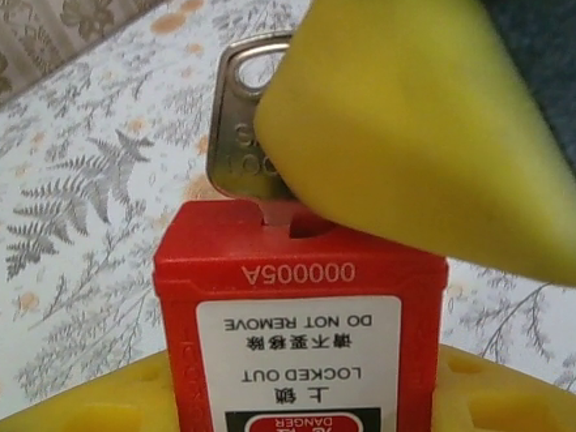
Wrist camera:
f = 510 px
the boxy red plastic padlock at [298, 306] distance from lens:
68 mm.
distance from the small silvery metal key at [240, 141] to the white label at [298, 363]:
31 mm.
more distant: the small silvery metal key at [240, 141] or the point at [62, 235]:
The point at [62, 235].
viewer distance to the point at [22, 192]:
438 mm.
